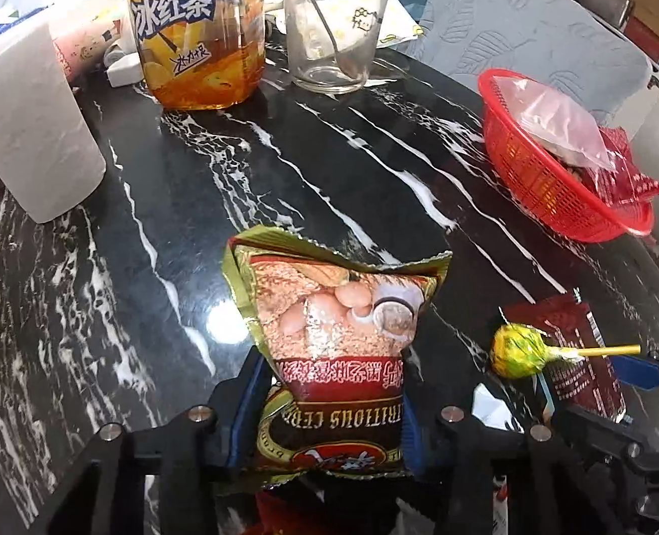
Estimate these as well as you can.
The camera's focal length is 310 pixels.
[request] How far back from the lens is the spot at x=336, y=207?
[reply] 16.9 cm.
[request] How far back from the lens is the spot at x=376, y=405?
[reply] 8.1 cm.
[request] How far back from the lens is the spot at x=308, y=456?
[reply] 7.6 cm.
